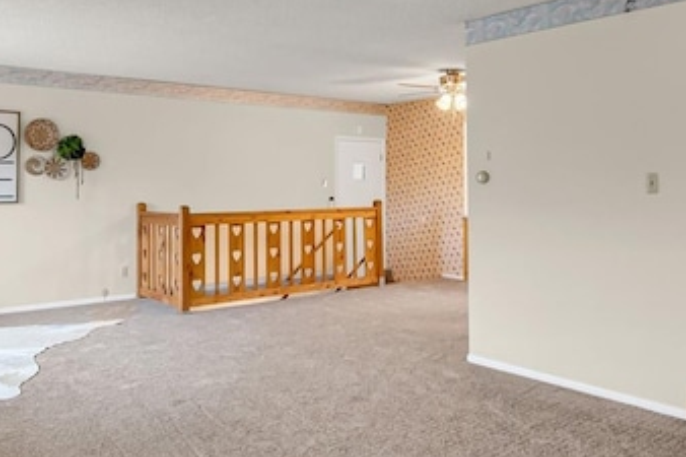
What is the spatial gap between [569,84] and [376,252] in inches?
180

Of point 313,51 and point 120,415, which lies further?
point 313,51

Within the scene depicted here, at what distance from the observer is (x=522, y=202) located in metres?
4.28

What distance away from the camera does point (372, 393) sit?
394cm

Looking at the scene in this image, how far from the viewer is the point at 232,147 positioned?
811cm

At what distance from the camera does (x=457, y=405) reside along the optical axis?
3701mm

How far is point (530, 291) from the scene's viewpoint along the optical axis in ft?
14.0

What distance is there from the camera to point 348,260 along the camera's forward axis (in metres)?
8.66

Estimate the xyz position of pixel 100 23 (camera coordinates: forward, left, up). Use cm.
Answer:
(481, 179, 152)

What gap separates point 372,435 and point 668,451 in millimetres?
1484

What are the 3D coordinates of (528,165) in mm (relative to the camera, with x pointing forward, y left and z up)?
(4229, -1281, 428)

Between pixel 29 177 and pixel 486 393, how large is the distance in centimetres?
530

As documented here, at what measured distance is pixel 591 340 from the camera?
3.89 metres

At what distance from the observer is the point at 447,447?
3073 millimetres

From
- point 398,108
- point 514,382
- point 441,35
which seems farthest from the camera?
point 398,108

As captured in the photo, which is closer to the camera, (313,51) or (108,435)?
(108,435)

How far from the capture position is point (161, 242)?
281 inches

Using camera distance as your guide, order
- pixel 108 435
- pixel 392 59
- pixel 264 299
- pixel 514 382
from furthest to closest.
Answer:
pixel 264 299, pixel 392 59, pixel 514 382, pixel 108 435

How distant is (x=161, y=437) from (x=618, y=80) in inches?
130

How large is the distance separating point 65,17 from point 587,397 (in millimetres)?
4445

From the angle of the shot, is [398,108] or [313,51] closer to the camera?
[313,51]

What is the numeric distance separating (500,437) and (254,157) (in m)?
5.83

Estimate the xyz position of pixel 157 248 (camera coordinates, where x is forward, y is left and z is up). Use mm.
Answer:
(7222, 2092, -239)
